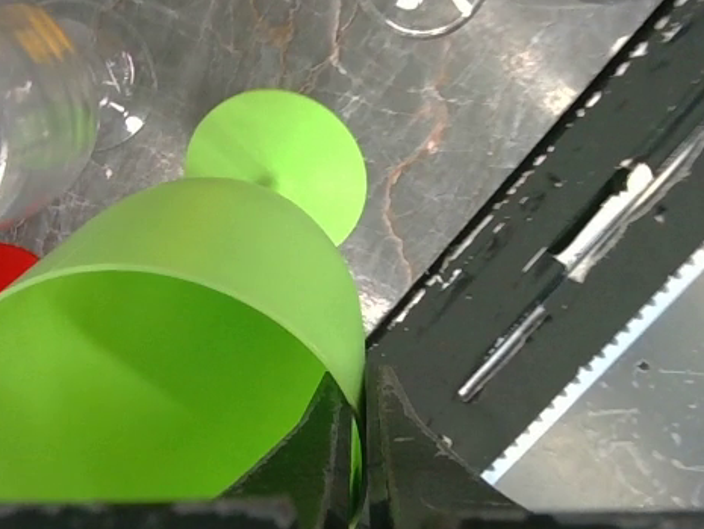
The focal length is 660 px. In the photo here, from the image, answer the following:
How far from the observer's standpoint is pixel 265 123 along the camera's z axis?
257 mm

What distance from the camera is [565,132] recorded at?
0.35 metres

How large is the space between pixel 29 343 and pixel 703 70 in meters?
0.35

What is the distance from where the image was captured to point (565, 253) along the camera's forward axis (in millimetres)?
367

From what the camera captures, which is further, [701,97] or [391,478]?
[701,97]

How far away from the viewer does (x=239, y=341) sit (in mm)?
183

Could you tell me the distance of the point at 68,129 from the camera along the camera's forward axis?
0.18m

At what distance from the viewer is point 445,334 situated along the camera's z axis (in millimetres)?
374

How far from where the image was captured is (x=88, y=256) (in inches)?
4.64

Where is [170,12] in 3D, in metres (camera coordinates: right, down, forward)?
(-0.083, -0.114, 0.306)

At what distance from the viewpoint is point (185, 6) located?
0.31 metres

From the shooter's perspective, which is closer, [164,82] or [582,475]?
[164,82]

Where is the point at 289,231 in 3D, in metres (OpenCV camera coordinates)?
(-0.014, -0.007, 0.146)

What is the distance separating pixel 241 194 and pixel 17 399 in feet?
0.22

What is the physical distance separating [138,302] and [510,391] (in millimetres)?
272

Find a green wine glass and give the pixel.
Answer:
[147,352]
